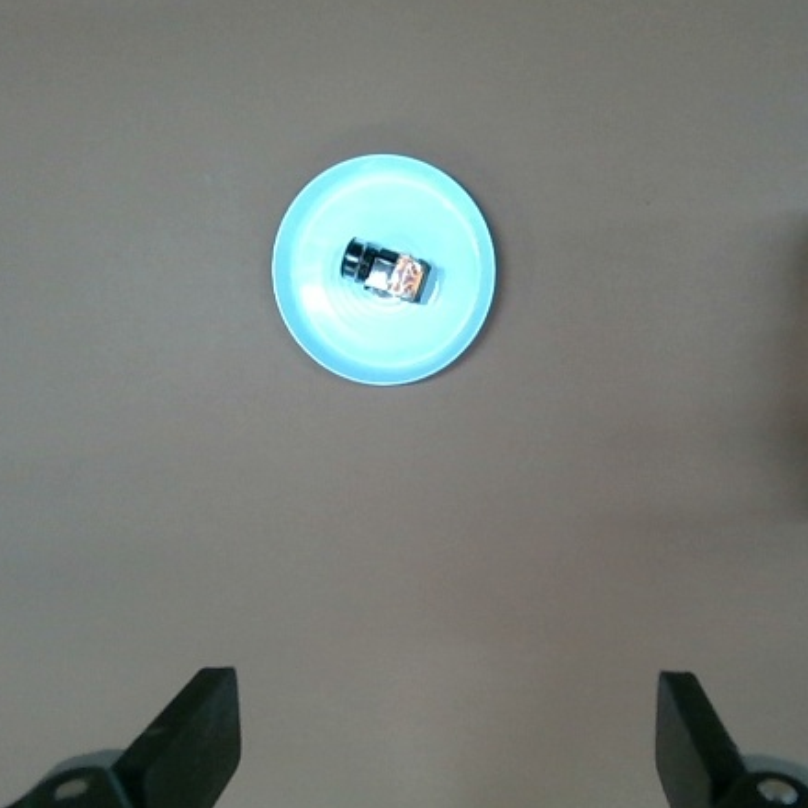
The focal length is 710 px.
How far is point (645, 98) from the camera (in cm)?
56.9
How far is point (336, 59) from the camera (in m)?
0.580
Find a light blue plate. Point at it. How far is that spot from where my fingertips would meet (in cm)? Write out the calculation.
Where the fingertips would meet: at (447, 710), depth ≈ 16.4 cm
Light blue plate: at (395, 202), depth ≈ 58.6 cm
Forward = object depth − fingertip depth = 58.6 − 16.4 = 42.2 cm
Right of the fingertips ≈ -6.9 cm
Down from the fingertips ≈ -25.9 cm
Total distance = √(forward² + right² + down²) = √(42.2² + (-6.9)² + (-25.9)²) = 50.0 cm
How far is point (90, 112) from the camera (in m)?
0.598
